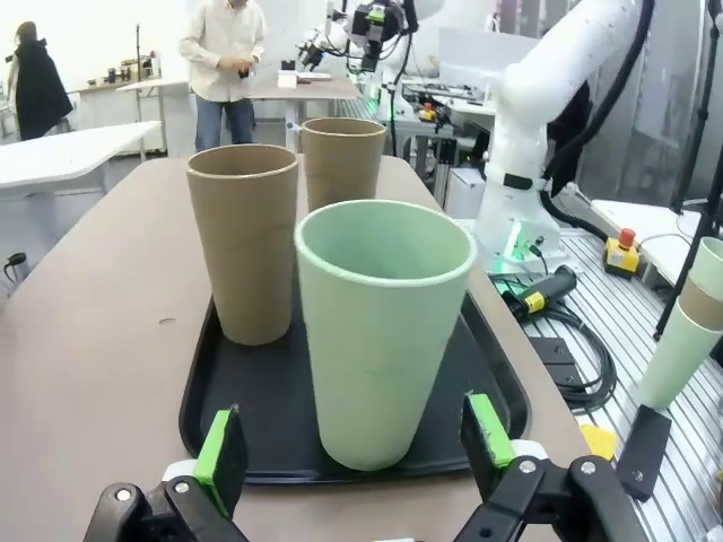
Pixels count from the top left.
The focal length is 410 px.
(1) Can I get the width of the mint cup @ <384, 328>?
Options: 4.0 cm | 7.4 cm | 2.2 cm
Solution: 7.4 cm
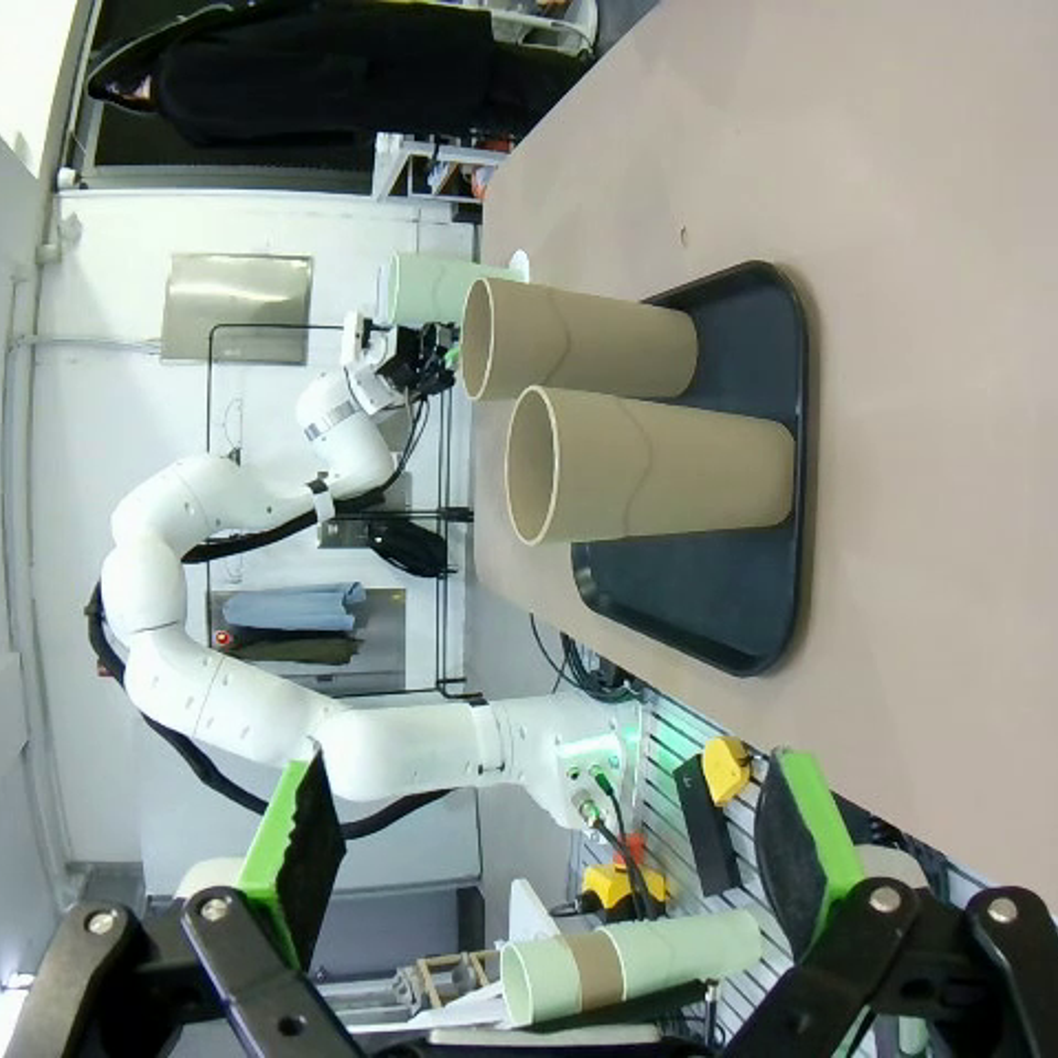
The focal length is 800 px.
(2) Can I get the width of the tan cups @ <651, 463>?
Options: 7.3 cm | 13.6 cm
Solution: 7.3 cm
